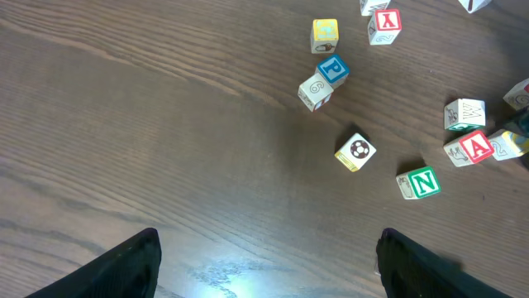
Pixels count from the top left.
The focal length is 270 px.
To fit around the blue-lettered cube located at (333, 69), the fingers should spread 3.5 centimeters.
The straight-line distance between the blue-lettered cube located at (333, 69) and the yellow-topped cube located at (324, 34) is 5.0 centimeters.
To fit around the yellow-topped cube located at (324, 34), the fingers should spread 3.4 centimeters.
